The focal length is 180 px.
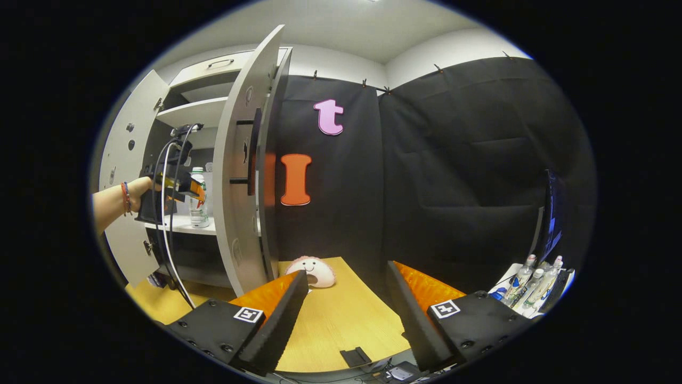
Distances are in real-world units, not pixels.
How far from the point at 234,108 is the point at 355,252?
3.547 ft

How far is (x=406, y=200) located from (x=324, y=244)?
593 mm

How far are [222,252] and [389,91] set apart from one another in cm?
153.1

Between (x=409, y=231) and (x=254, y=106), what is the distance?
41.21 inches

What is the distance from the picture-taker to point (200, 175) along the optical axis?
33.5 cm

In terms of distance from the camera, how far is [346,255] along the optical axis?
41.32 inches

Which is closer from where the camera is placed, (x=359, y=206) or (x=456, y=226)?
(x=456, y=226)

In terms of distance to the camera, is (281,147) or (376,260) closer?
(281,147)

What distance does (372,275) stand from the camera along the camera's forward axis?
1118 mm

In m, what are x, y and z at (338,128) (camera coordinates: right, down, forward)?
(-0.032, -0.491, 1.005)

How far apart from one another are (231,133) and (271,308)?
9.27 inches

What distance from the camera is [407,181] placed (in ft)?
3.34

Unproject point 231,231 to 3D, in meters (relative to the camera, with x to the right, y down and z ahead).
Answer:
(-0.158, 0.056, 0.199)

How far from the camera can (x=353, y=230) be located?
105.6 centimetres

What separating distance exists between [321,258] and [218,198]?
3.061ft

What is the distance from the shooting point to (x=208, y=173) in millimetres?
611

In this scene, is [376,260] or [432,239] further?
[376,260]

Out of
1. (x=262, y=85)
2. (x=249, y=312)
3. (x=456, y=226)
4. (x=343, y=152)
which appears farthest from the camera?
(x=343, y=152)

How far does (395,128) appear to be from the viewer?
1088mm

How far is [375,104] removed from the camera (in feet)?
3.66

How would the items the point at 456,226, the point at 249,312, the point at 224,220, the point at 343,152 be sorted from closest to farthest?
the point at 249,312 → the point at 224,220 → the point at 456,226 → the point at 343,152

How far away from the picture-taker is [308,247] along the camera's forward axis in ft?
3.14

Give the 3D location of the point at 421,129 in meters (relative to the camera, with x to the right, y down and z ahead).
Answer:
(0.499, -0.482, 0.930)
